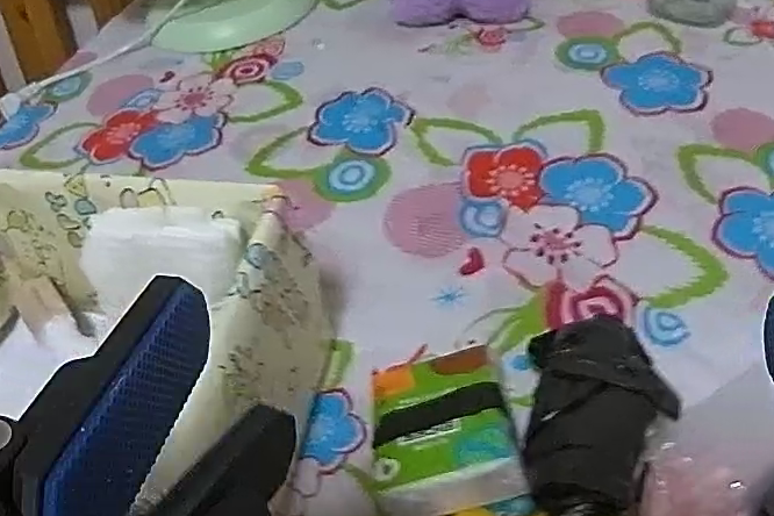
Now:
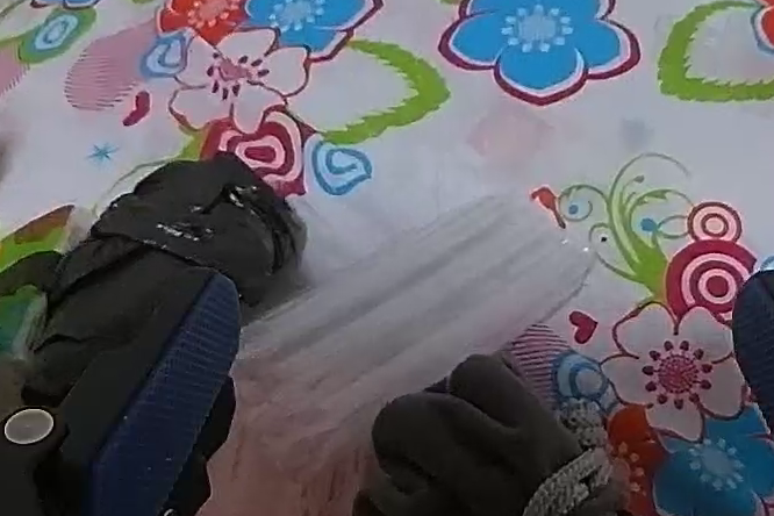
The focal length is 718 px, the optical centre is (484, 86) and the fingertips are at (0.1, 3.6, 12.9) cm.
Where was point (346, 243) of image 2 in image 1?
[691, 383]
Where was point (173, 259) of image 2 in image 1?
[631, 393]
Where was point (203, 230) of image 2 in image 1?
[632, 373]
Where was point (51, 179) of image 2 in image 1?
[401, 315]
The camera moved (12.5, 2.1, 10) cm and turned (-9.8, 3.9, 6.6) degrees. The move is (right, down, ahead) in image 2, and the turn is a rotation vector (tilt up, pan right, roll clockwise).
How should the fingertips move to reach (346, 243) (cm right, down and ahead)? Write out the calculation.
Match in image 1: (691, 383)
Lens distortion: too large to triangulate
Estimated depth: about 22.4 cm
Right of the camera = (x - centre x) * depth / focal length = (346 - 484) * 22.4 / 718 = -4.3 cm
Down from the camera = (y - centre y) * depth / focal length = (243 - 86) * 22.4 / 718 = 4.9 cm
Offset = (right, down, depth) - fingertips = (-4.3, 4.9, 22.4) - (0.1, 3.6, 12.9) = (-4.4, 1.3, 9.5) cm
Between the fingers? no
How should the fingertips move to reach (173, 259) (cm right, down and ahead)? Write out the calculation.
Match in image 1: (631, 393)
Lens distortion: too large to triangulate
Estimated depth: about 16.5 cm
Right of the camera: about -7.8 cm
Down from the camera: about 4.4 cm
Offset = (right, down, depth) - fingertips = (-7.8, 4.4, 16.5) - (0.1, 3.6, 12.9) = (-7.9, 0.8, 3.6) cm
Between the fingers? no
